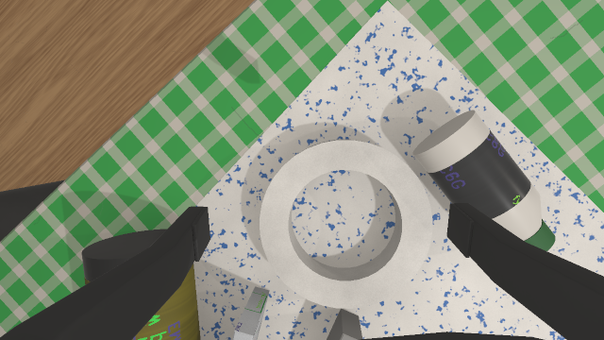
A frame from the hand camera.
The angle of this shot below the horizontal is 83 degrees.
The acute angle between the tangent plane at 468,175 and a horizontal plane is 22 degrees.
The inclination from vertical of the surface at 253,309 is 0 degrees.
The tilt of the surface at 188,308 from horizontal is 79 degrees.
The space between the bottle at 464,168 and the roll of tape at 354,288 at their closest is 0.7 cm.
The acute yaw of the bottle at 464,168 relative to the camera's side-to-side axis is 51 degrees.
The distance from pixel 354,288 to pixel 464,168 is 10.7 cm.
